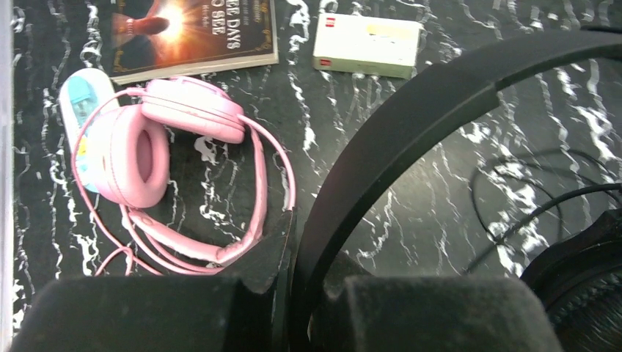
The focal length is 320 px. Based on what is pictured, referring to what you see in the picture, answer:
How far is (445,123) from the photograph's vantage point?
60 millimetres

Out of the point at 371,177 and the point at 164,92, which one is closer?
the point at 371,177

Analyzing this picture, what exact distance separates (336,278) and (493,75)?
5.5 cm

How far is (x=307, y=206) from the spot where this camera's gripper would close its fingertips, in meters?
0.22

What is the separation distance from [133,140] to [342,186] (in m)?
0.28

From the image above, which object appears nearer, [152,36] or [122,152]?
[122,152]

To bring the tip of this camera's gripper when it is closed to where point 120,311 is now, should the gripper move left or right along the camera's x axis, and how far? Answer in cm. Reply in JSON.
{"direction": "left", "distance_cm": 1.7}

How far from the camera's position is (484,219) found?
0.35 meters

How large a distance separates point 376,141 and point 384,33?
1.067 ft

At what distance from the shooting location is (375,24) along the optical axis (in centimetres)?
35.2

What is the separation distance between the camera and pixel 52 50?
42.2cm

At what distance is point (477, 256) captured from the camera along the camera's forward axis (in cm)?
34.1

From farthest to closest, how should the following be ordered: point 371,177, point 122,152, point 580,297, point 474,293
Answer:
point 122,152, point 580,297, point 371,177, point 474,293

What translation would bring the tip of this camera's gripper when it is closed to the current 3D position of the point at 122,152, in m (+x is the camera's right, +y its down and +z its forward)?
(-0.165, -0.042, 0.140)

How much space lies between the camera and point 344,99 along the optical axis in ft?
1.24

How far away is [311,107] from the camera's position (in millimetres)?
381

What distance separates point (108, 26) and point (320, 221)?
482 millimetres

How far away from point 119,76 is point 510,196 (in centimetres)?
48.1

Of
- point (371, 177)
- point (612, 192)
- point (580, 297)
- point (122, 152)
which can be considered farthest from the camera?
point (612, 192)

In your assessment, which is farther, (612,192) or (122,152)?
(612,192)

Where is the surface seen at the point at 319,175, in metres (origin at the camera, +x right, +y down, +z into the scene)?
(0.016, -0.004, 0.368)

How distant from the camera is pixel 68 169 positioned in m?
0.40

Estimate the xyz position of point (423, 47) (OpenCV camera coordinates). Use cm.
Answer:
(14.3, -15.9, 38.0)

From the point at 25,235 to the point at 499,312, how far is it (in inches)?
20.28

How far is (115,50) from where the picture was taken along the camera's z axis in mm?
399

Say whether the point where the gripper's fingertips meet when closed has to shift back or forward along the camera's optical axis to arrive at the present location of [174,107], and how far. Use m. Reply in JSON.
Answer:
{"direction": "forward", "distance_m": 0.138}

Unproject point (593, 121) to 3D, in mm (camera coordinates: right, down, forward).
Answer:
(323, -65, 351)
